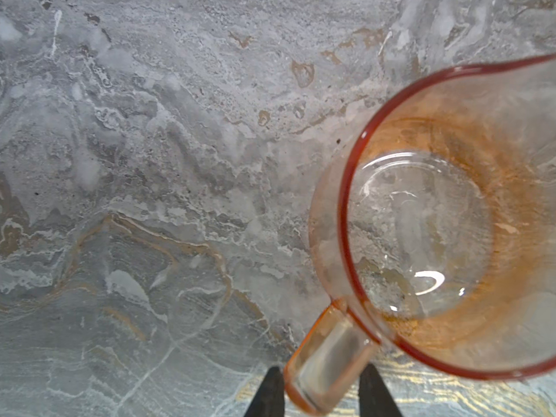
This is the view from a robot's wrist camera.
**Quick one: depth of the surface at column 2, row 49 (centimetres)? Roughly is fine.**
approx. 22 cm

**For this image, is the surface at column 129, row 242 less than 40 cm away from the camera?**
yes

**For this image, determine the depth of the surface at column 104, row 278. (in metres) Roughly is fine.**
approx. 0.19 m

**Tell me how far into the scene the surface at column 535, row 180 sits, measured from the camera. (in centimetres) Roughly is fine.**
approx. 14 cm

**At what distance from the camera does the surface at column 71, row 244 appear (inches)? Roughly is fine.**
approx. 8 in

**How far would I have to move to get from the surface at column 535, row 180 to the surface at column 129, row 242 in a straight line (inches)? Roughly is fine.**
approx. 9 in

